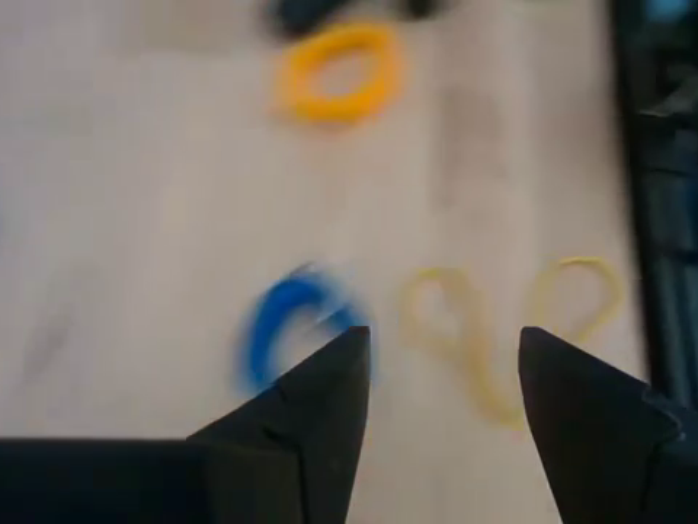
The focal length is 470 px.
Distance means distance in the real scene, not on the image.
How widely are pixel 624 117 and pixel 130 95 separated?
0.746ft

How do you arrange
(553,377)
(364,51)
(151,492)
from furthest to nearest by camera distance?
(364,51)
(553,377)
(151,492)

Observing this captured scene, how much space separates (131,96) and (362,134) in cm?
9.5

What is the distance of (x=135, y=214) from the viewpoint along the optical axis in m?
0.188

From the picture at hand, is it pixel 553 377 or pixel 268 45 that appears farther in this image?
pixel 268 45

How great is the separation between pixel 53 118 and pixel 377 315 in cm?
14.8

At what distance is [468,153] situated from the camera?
20.9cm

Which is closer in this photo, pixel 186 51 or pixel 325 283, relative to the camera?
pixel 325 283

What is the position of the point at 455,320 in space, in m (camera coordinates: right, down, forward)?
(0.043, 0.024, 0.187)

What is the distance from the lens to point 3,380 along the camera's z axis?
168 mm

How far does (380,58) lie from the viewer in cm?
21.8

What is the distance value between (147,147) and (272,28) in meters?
0.079

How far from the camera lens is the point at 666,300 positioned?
0.642 feet

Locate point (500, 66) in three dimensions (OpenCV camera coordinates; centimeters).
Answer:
(7.5, -9.6, 22.5)

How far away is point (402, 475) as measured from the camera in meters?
0.169

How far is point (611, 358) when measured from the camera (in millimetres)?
188

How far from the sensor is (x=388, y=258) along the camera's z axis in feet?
0.629

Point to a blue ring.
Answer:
(281, 320)
